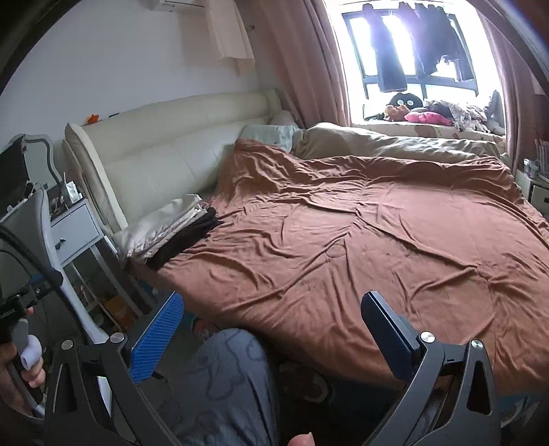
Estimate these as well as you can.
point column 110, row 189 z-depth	72.2 centimetres
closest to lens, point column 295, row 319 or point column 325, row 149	point column 295, row 319
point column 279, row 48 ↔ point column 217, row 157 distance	113.9 centimetres
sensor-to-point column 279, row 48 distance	129.9 centimetres
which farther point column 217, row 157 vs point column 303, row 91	point column 303, row 91
